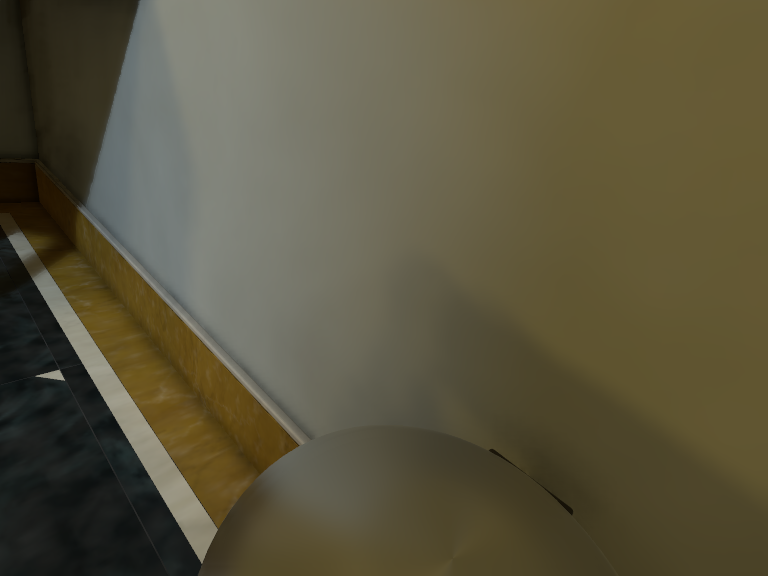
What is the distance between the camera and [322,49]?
0.436 metres

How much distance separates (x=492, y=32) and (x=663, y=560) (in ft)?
1.340

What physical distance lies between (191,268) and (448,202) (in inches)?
21.73

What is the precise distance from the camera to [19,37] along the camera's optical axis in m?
1.222

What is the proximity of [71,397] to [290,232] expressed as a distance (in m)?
0.538

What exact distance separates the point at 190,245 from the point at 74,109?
25.06 inches

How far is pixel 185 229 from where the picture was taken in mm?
733

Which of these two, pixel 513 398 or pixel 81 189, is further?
pixel 81 189

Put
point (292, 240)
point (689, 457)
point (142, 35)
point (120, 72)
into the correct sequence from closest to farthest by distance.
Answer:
point (689, 457) < point (292, 240) < point (142, 35) < point (120, 72)

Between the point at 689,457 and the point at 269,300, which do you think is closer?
the point at 689,457

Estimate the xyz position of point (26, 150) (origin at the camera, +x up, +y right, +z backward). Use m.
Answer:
(0.443, -1.151, -1.345)

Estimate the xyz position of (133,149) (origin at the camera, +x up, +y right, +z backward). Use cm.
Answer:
(27.4, -49.5, -82.5)

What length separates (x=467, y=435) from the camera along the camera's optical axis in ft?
1.313

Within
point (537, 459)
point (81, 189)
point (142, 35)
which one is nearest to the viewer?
point (537, 459)

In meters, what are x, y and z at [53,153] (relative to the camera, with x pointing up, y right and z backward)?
(0.400, -0.983, -1.242)

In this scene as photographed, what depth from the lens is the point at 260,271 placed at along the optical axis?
1.949 feet

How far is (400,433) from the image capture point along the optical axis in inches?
11.94

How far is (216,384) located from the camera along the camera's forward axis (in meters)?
0.725

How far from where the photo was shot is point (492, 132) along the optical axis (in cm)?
33.0

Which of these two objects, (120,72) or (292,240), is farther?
(120,72)

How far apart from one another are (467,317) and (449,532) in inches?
7.40

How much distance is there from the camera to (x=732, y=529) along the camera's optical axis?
0.887 feet

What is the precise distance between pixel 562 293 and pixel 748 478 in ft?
0.515
